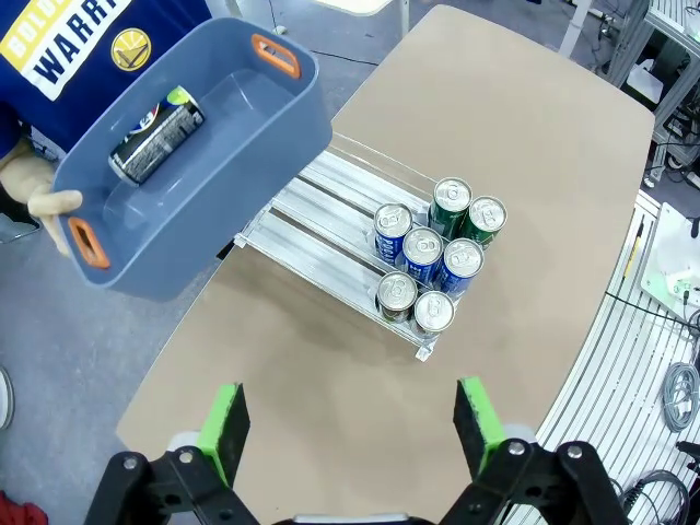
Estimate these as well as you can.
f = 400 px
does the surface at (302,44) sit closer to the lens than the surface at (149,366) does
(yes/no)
No
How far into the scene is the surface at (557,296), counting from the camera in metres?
0.59 m
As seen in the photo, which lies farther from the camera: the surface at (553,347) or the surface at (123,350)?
The surface at (123,350)
